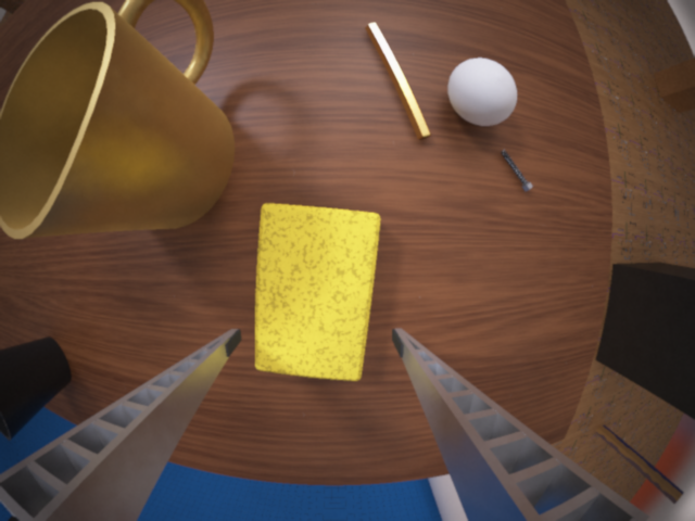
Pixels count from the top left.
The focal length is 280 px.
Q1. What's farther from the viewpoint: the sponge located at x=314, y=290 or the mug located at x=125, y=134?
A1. The sponge

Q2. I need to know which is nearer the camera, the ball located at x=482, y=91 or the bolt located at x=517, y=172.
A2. The ball

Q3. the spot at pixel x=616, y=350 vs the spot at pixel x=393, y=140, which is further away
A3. The spot at pixel x=616, y=350

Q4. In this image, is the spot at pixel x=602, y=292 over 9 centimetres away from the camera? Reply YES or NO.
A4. YES

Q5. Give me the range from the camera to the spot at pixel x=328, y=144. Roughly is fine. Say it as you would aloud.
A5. Fifteen centimetres

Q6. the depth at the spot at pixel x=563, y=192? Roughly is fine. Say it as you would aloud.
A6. Fifteen centimetres

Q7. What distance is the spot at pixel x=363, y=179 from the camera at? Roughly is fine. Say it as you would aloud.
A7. Fifteen centimetres

